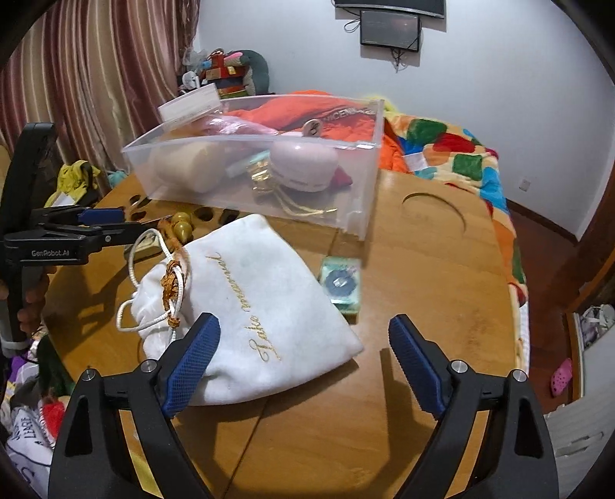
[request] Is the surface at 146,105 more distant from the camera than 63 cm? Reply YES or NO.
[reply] YES
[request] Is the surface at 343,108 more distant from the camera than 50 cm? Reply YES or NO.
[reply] NO
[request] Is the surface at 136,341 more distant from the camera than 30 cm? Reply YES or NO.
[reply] NO
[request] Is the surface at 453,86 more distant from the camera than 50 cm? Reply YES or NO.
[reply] YES
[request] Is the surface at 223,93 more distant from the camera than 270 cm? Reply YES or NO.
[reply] NO
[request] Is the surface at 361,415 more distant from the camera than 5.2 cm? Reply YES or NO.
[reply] YES
